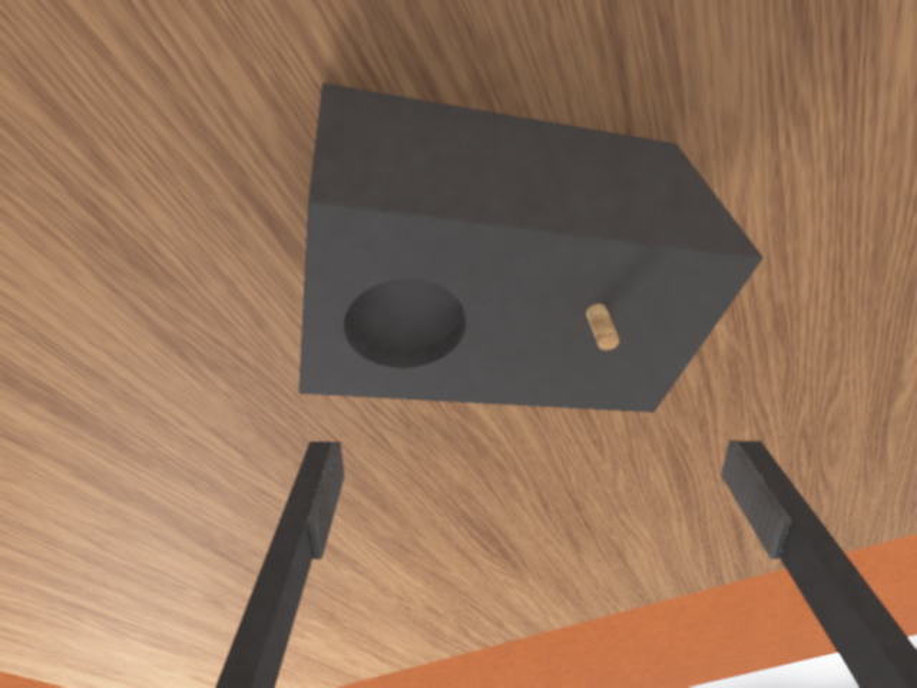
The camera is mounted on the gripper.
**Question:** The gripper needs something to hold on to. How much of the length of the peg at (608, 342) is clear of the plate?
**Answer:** 1.2 centimetres

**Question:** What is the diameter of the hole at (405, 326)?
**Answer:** 3.4 centimetres

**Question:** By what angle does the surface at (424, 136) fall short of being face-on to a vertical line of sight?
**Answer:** 90 degrees

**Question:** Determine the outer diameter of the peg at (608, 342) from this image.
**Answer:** 0.6 centimetres

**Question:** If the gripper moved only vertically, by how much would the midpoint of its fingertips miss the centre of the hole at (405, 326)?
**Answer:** 3.1 centimetres

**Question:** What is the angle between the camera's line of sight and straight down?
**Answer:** 46 degrees

